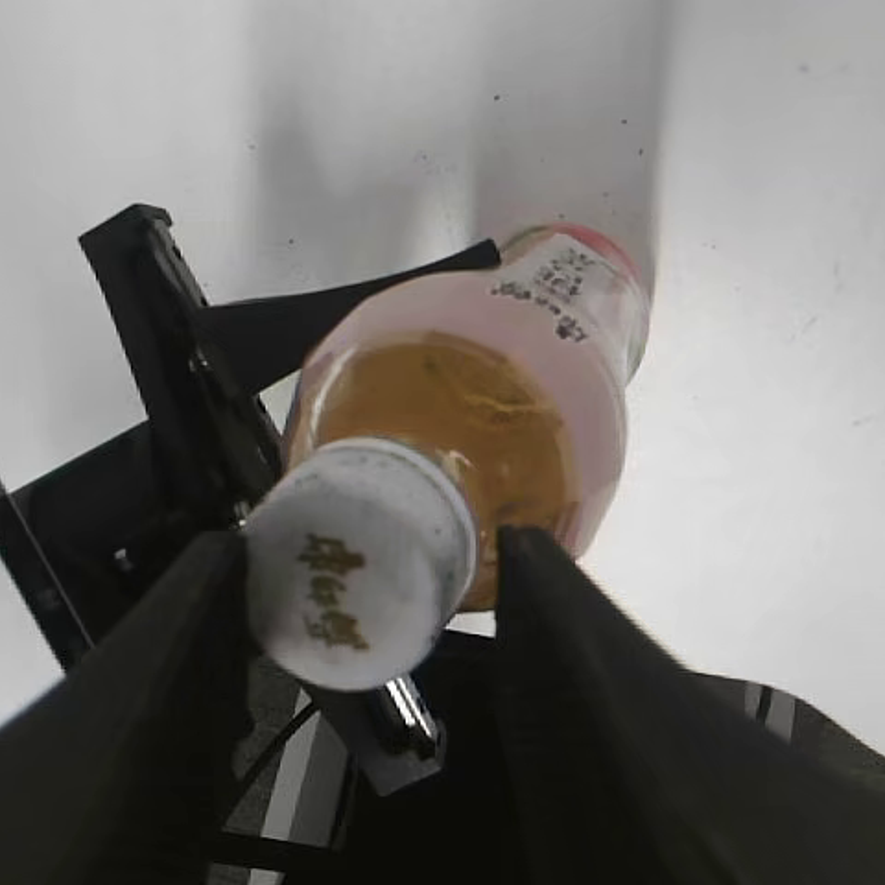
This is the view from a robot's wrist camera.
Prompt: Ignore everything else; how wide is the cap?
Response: Approximately 2.6 cm.

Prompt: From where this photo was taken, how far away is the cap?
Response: Approximately 10.5 cm.

